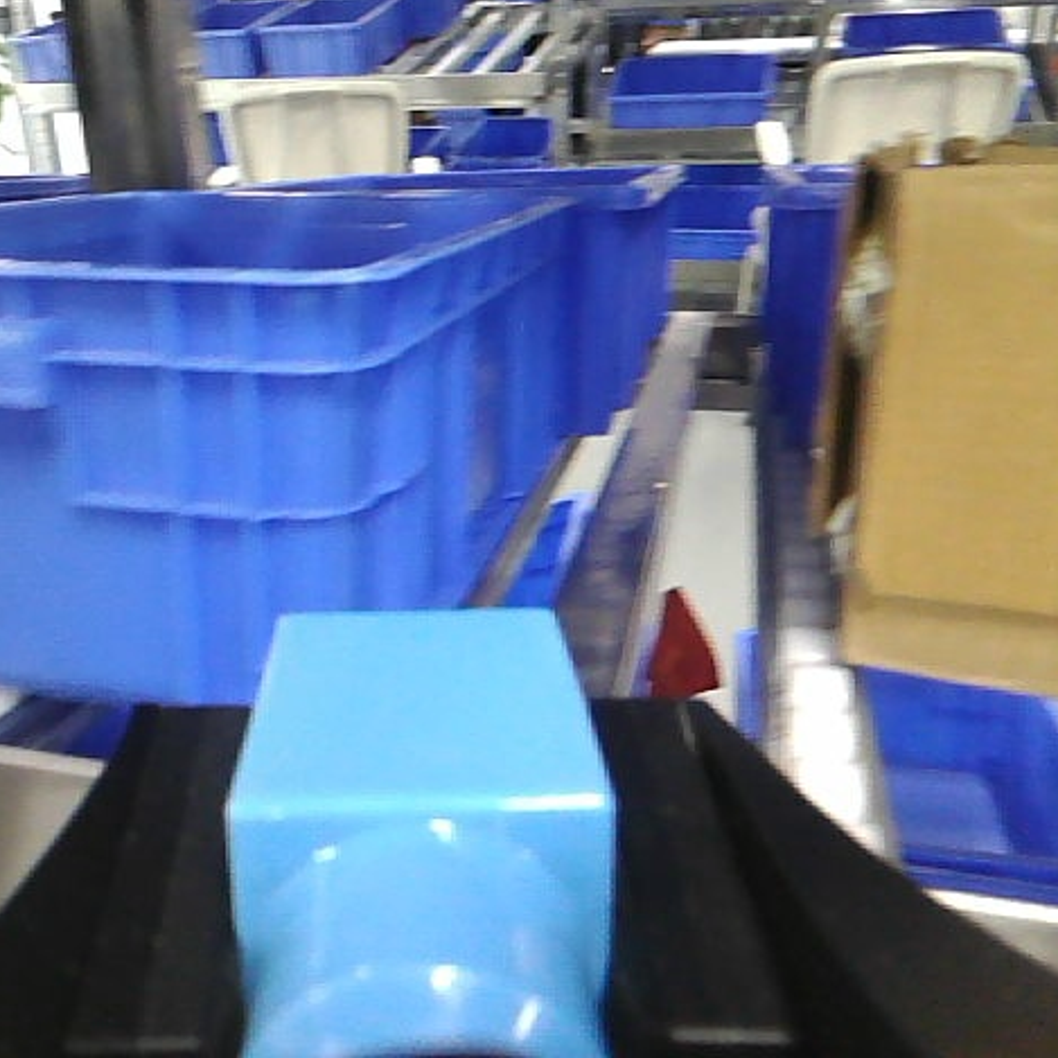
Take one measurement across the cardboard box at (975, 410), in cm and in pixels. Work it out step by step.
Physical size ≈ 19.1 cm
Edge pixels: (975, 163), (975, 680)
Size in pixels = 680 − 163 = 517 px
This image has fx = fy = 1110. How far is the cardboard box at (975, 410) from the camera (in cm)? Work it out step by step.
Distance from the camera = focal length × physical size ÷ size in pixels = 1110 × 19.1 ÷ 517 = 41.0 cm
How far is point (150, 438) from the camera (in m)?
0.37
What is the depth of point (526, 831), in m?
0.08
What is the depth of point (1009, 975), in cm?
6.9
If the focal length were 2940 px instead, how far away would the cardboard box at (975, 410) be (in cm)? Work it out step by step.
Distance from the camera = focal length × physical size ÷ size in pixels = 2940 × 19.1 ÷ 517 = 108.6 cm
